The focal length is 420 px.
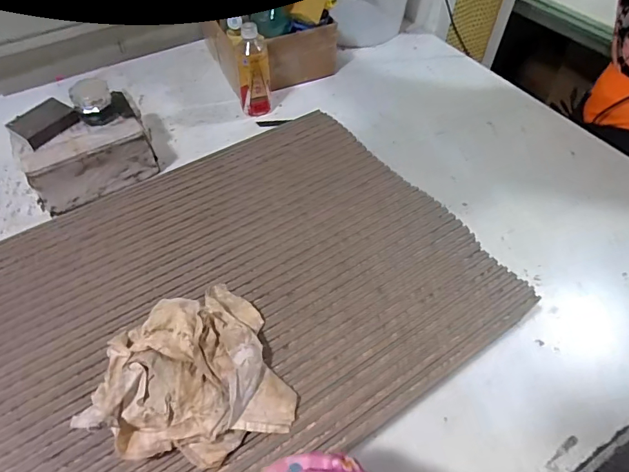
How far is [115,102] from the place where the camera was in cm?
75.5

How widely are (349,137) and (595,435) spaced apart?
1.855 ft

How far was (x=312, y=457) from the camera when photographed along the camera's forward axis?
0.352m

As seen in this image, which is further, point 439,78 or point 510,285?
point 439,78

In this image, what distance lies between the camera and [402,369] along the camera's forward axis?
515 millimetres

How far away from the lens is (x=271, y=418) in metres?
0.449

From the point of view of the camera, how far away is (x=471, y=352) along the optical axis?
534 millimetres

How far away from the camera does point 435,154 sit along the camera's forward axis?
860 mm

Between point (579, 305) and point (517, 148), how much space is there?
0.347 metres

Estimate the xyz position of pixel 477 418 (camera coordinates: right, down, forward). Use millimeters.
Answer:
(209, 236, 549)

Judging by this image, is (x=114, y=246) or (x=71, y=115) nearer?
(x=114, y=246)

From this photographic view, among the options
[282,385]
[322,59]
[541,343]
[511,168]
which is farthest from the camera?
[322,59]

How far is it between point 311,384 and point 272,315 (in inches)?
4.09

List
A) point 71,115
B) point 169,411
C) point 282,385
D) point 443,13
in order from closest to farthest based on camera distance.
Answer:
1. point 169,411
2. point 282,385
3. point 71,115
4. point 443,13

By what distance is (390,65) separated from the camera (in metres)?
1.033

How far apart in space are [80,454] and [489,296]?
0.538 metres

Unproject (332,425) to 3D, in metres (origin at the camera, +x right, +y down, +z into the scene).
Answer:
(0.020, 0.214, 0.471)

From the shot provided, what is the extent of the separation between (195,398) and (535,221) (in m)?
0.631

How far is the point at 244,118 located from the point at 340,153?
0.900 ft

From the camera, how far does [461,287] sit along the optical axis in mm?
591

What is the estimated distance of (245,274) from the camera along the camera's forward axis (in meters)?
0.587

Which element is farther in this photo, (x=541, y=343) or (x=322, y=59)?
(x=322, y=59)

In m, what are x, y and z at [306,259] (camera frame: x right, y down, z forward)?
(-0.013, 0.035, 0.608)
